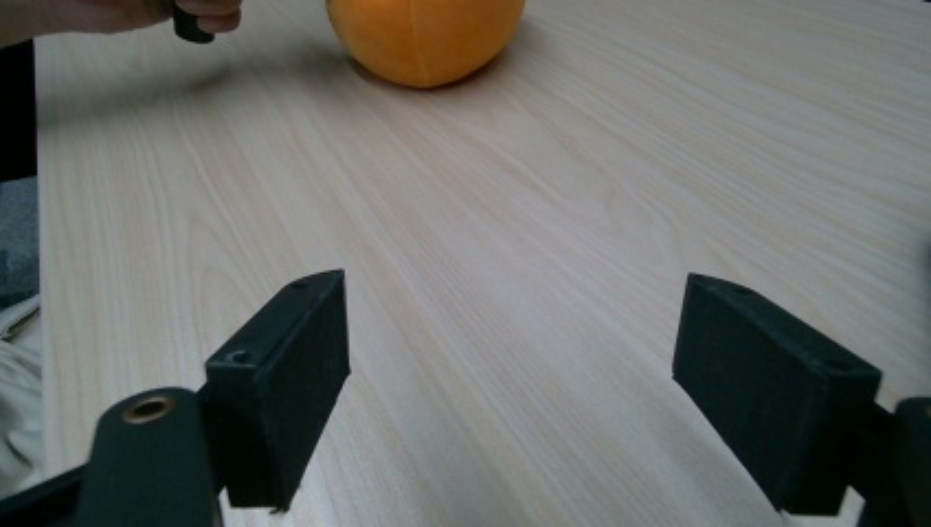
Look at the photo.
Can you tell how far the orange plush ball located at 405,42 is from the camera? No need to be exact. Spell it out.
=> Twenty-seven centimetres.
